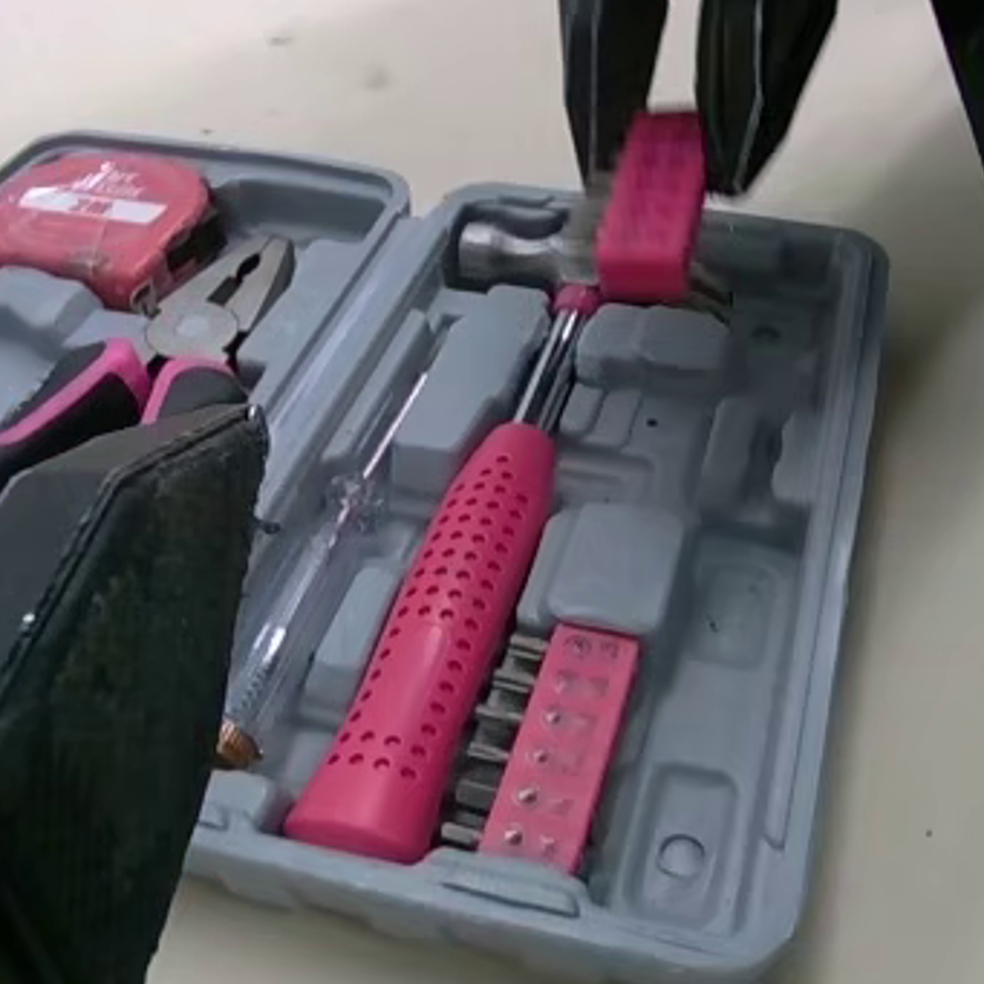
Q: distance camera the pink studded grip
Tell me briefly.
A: Estimated at 206mm.
